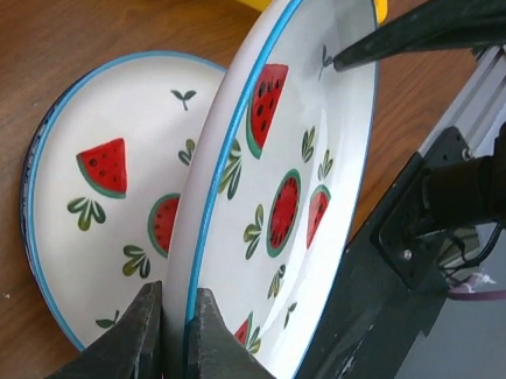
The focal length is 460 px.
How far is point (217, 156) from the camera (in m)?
0.111
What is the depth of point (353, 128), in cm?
25.5
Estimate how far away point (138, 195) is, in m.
0.257
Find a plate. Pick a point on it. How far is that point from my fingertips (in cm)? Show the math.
Where the fingertips would meet: pixel (179, 297), depth ≈ 14.8 cm
Plate: pixel (112, 145), depth ≈ 25.2 cm
Forward = object depth - fingertip depth = 25.2 - 14.8 = 10.4 cm
Right of the fingertips ≈ -4.3 cm
Down from the fingertips ≈ -6.7 cm
Distance = sqrt(forward^2 + right^2 + down^2) = sqrt(10.4^2 + (-4.3)^2 + (-6.7)^2) = 13.1 cm
